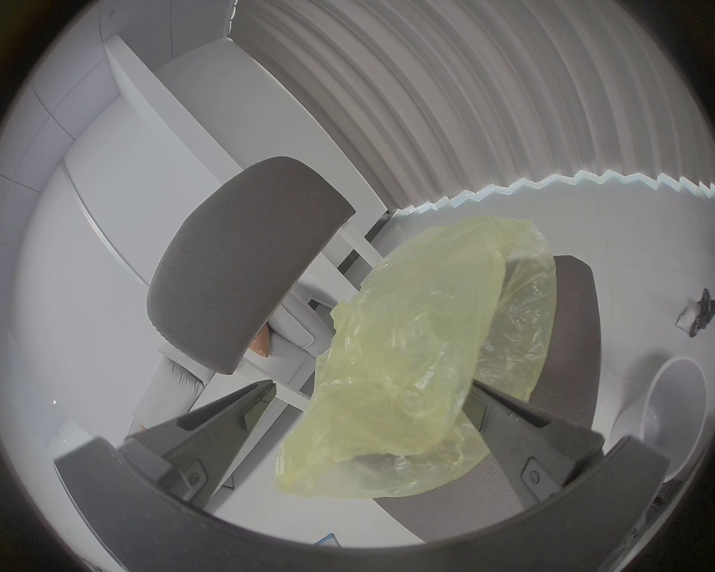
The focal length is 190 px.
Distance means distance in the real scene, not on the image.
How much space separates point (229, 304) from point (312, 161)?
1.733 metres

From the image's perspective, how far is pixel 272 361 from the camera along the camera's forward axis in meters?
0.758

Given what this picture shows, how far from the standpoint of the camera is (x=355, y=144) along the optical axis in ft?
4.998

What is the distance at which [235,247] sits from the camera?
0.831 feet

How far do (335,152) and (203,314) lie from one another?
1.942 metres

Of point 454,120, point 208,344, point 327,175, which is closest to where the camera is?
point 208,344

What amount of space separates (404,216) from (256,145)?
1.522 metres

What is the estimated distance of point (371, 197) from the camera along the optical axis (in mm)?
1894

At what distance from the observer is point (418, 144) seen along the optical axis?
1189mm

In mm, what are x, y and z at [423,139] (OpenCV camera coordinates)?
(467, -1064, 1134)

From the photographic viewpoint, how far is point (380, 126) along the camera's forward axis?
124.2cm

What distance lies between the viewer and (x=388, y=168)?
156.3 centimetres

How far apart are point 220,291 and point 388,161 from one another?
171.6 cm

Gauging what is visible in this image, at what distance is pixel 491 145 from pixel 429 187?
0.632 metres

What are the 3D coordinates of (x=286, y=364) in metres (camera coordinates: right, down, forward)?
(-0.317, 0.344, 0.799)

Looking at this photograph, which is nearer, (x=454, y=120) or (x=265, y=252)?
(x=265, y=252)

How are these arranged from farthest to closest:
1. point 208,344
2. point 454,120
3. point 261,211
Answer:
point 454,120 → point 261,211 → point 208,344

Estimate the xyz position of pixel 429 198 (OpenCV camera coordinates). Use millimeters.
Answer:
(626, -781, 1552)

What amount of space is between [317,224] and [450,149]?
1352 mm

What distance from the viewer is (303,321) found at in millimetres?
835

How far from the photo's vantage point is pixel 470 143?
0.977 meters

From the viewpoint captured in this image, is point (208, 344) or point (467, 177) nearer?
point (208, 344)

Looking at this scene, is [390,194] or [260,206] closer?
[260,206]
